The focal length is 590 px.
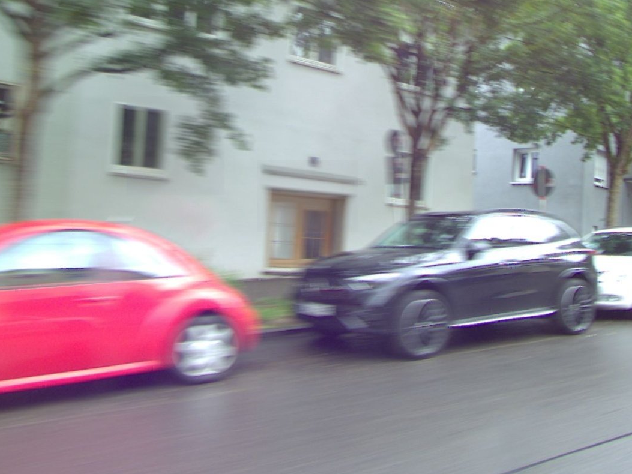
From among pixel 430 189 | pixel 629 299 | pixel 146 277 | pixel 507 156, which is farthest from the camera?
pixel 507 156

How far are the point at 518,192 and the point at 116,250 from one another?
59.0 ft

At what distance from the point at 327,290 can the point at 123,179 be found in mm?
6218

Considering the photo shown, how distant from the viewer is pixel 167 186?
464 inches

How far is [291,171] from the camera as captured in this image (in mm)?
13818

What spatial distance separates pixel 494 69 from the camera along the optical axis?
1363cm

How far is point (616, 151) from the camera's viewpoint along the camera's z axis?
14.6 metres

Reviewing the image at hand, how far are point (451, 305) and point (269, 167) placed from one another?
279 inches

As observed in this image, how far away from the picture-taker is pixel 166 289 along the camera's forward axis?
17.6 ft

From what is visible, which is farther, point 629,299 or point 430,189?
point 430,189

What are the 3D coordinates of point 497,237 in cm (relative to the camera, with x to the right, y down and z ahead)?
(241, -1, 809)

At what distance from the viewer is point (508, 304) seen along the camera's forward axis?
25.1 ft

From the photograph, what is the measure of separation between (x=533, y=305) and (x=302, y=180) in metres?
7.31

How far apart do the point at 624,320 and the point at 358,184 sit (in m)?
6.78

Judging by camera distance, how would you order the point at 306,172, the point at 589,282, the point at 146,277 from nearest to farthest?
the point at 146,277 → the point at 589,282 → the point at 306,172

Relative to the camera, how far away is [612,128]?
14842 mm

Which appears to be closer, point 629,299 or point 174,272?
point 174,272

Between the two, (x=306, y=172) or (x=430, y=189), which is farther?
(x=430, y=189)

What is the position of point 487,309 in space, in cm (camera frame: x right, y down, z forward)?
(207, 84, 739)

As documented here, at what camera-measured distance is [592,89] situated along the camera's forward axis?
38.0ft

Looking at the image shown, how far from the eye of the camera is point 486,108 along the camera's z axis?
12.2 meters

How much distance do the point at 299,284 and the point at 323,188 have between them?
750 cm

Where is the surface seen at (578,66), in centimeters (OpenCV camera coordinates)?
(503, -315, 1148)
